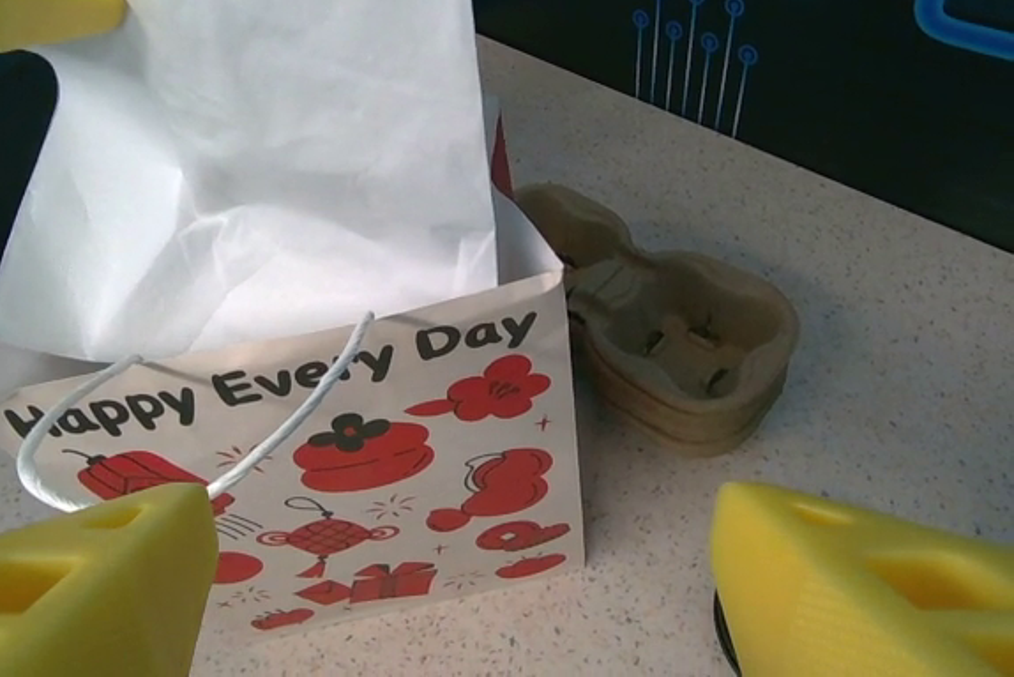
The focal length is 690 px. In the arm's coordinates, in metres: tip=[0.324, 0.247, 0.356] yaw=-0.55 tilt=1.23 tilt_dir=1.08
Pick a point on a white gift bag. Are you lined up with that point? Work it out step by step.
White gift bag: at (414, 501)
Spot straight below the gripper: below the picture
Gap right in the picture ≈ -0.052 m
Gap up in the picture ≈ 0.098 m
Picture right, in the arm's axes = (cos(yaw), sin(yaw)) = (cos(-0.55), sin(-0.55)) = (0.853, -0.523)
Picture up, in the arm's axes = (-sin(yaw), cos(yaw)) = (0.523, 0.853)
Move = gap right × picture right + gap up × picture up = -0.052 × (0.853, -0.523) + 0.098 × (0.523, 0.853) = (0.007, 0.111) m
Goal = tip + move = (0.324, 0.247) + (0.007, 0.111) = (0.331, 0.358) m
Distance to move = √(0.007² + 0.111²) = 0.111 m
Lined up (within 0.02 m)? 0.111 ≥ 0.02, so no
